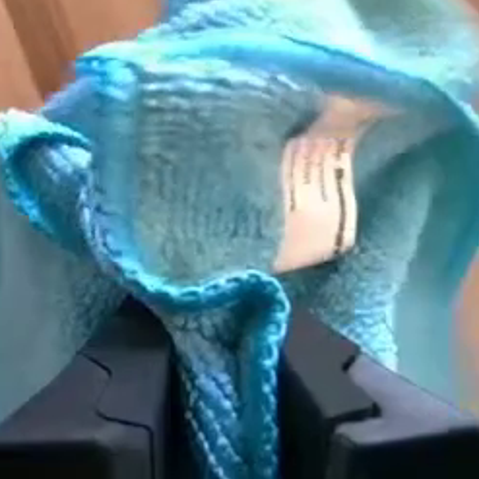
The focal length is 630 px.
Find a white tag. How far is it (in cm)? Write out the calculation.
Pixel: (317, 165)
Edges: (304, 266), (340, 98)
Size in the image = √((340 - 304)² + (266 - 98)²) = 172 px
Actual size ≈ 2.6 cm
Distance = focal length × actual size / size in the image = 630 × 2.6 / 172 = 9.5 cm
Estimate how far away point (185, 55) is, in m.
0.088
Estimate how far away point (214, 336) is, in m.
0.080
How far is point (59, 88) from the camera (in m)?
0.196
